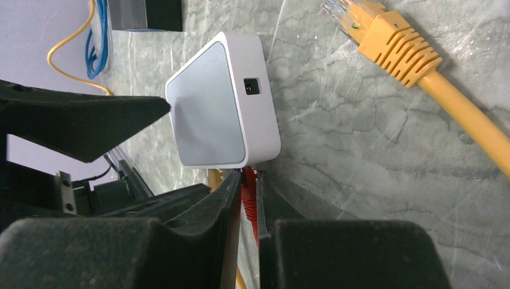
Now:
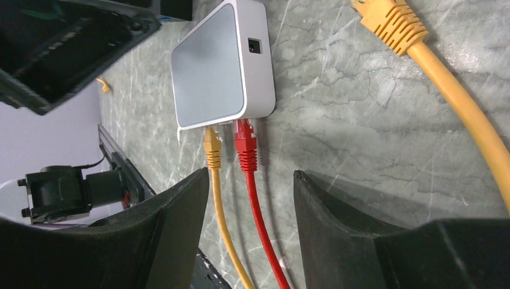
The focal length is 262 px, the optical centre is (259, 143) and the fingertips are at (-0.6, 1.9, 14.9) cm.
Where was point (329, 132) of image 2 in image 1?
[331, 163]
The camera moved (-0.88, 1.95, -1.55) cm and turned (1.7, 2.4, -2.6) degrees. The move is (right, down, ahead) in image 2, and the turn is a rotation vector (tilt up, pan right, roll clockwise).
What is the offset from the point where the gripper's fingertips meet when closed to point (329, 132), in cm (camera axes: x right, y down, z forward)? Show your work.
Same point in image 1: (331, 163)
Lens distortion: small
Corrected for the turn = (331, 163) rotated by (-1.7, -2.4, 2.6) degrees = (318, 174)
Parallax in y = 174 - 132 = 42 px
Pixels from centre = 174 - 143 = 31 px
Depth = (focal length * move down - pixels from centre * move ahead) / parallax = (262 * 1.95 - 31 * (-1.55)) / 42 = (510.9 - (-48.05)) / 42 = 558.95 / 42 = 13.3 cm
Right of the camera = (x - centre x) * depth / focal length = (329 - 259) * 13.3 / 262 = 3.6 cm
Down from the camera = (y - centre y) * depth / focal length = (132 - 143) * 13.3 / 262 = -0.6 cm
From the fingertips = (right, down, depth) - fingertips = (3.6, -0.6, 13.3) - (-0.6, 1.9, 14.9) = (4.2, -2.5, -1.6) cm
If I closed now, would that point be between the fingertips? no
